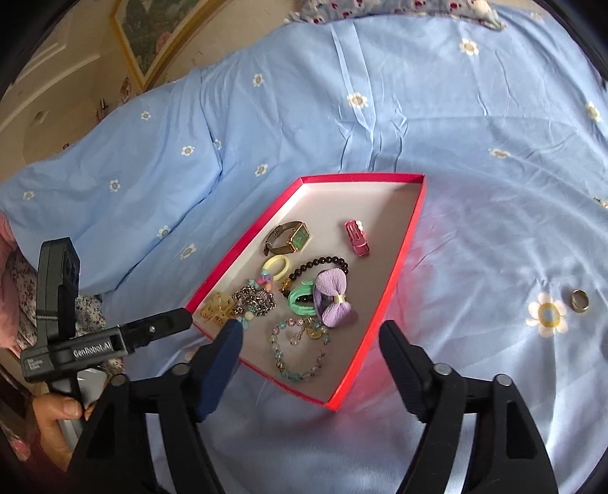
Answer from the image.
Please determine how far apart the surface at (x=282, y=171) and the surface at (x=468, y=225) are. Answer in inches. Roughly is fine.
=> roughly 18 in
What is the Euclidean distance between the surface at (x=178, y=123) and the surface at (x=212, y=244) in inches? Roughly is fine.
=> roughly 25 in
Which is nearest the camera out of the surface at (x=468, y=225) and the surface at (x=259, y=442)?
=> the surface at (x=259, y=442)
